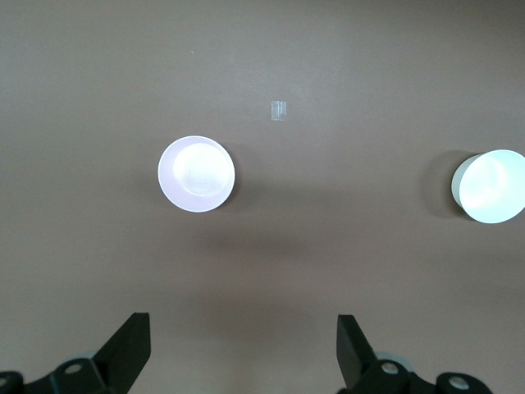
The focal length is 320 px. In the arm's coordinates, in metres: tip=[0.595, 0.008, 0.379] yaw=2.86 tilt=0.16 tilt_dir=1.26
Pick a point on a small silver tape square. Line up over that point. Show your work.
Small silver tape square: at (277, 106)
Going straight down, the gripper lands at: (259, 182)
Offset right in the image ~ 0.032 m
Offset up in the image ~ 0.124 m
Image right, in the arm's axes = (cos(yaw), sin(yaw)) = (cos(2.86), sin(2.86)) = (-0.961, 0.278)
Image up, in the arm's axes = (-sin(yaw), cos(yaw)) = (-0.278, -0.961)
Move = offset right * image right + offset up * image up = 0.032 * (-0.961, 0.278) + 0.124 * (-0.278, -0.961) = (-0.065, -0.110) m
New position = tip + move = (0.595, 0.008) + (-0.065, -0.110) = (0.530, -0.102) m
Length of the move = sqrt((-0.065)**2 + (-0.110)**2) = 0.128 m
Lined up to begin with (within 0.02 m)? 0.128 >= 0.02, so no
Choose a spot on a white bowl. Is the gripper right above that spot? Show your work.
White bowl: at (195, 166)
Going straight down, the gripper lands at: (259, 182)
Offset right in the image ~ -0.106 m
Offset up in the image ~ 0.030 m
Image right, in the arm's axes = (cos(yaw), sin(yaw)) = (cos(2.86), sin(2.86)) = (-0.961, 0.278)
Image up, in the arm's axes = (-sin(yaw), cos(yaw)) = (-0.278, -0.961)
Move = offset right * image right + offset up * image up = -0.106 * (-0.961, 0.278) + 0.030 * (-0.278, -0.961) = (0.094, -0.058) m
New position = tip + move = (0.595, 0.008) + (0.094, -0.058) = (0.689, -0.050) m
Length of the move = sqrt(0.094**2 + (-0.058)**2) = 0.110 m
Lined up (within 0.02 m)? 0.110 >= 0.02, so no
